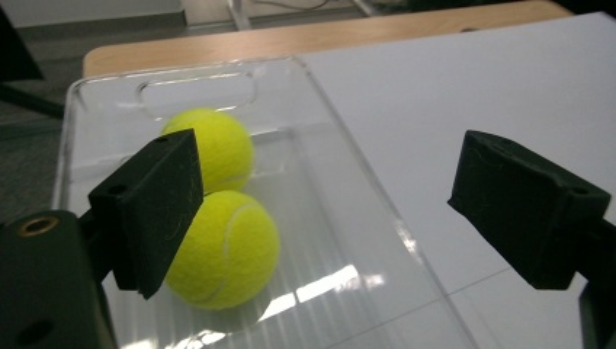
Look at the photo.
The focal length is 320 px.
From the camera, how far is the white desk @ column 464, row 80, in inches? Around 14.9 in.
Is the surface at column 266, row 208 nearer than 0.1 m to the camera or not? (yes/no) No.
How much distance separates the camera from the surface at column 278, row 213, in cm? The depth is 24.0 cm.
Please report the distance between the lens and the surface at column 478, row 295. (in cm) Estimated at 21.9 cm.
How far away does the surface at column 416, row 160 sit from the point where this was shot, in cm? The surface at column 416, row 160 sits about 29.0 cm away.
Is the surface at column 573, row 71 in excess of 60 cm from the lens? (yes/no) No.
